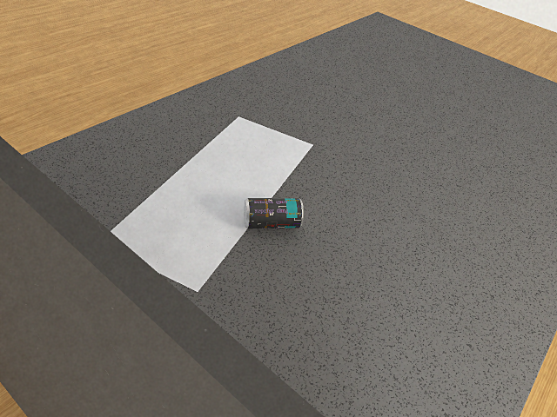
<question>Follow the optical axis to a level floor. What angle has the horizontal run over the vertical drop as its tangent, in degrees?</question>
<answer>approximately 47 degrees</answer>
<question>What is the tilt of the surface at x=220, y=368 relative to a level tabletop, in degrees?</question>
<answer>approximately 0 degrees</answer>
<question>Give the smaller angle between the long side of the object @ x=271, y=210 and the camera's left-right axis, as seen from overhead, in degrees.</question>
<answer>approximately 8 degrees</answer>
